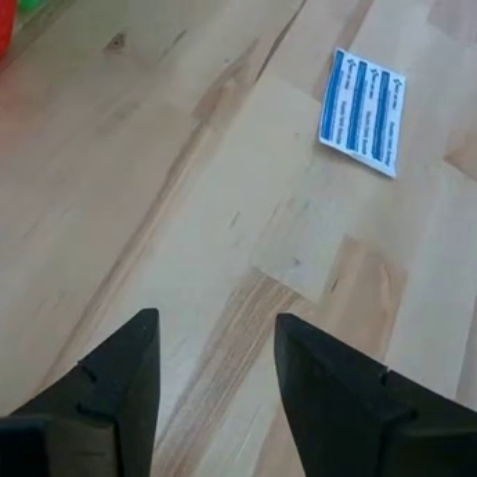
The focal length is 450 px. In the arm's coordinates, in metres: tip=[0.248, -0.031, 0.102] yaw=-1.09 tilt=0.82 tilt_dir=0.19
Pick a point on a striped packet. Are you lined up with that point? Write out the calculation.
Striped packet: at (361, 112)
Going straight down, the gripper lands at: (139, 388)
Gap right in the picture ≈ 0.137 m
Gap up in the picture ≈ 0.176 m
Picture right, in the arm's axes = (cos(yaw), sin(yaw)) = (cos(-1.09), sin(-1.09)) = (0.462, -0.887)
Picture up, in the arm's axes = (-sin(yaw), cos(yaw)) = (0.887, 0.462)
Move = gap right × picture right + gap up × picture up = 0.137 × (0.462, -0.887) + 0.176 × (0.887, 0.462) = (0.219, -0.040) m
Target = tip + move = (0.248, -0.031) + (0.219, -0.040) = (0.467, -0.071) m
Distance to move = √(0.219² + (-0.040)²) = 0.223 m
Lined up (within 0.02 m)? 0.223 ≥ 0.02, so no
